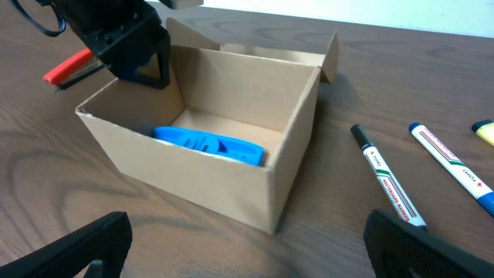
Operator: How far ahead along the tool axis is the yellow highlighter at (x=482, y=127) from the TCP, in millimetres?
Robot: That'd be 191 millimetres.
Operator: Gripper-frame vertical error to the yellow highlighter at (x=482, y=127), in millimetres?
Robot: Move 35 millimetres down.
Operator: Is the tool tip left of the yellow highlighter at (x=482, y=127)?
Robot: yes
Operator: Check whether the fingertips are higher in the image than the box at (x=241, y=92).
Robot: No.
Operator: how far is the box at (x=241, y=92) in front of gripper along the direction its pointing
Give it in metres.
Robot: 0.222 metres in the pointing direction.
